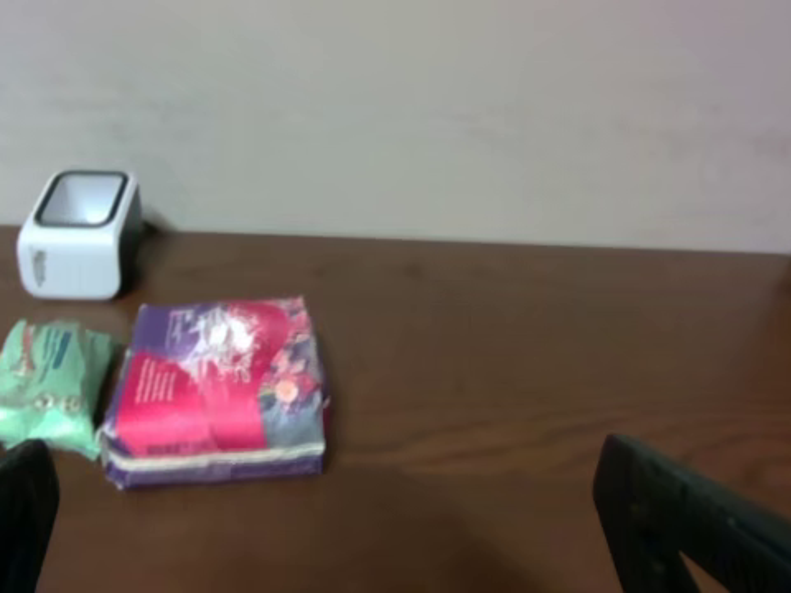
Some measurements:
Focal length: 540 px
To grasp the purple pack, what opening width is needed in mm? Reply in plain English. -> About 113 millimetres.
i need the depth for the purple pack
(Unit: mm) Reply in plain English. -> Close to 289 millimetres.
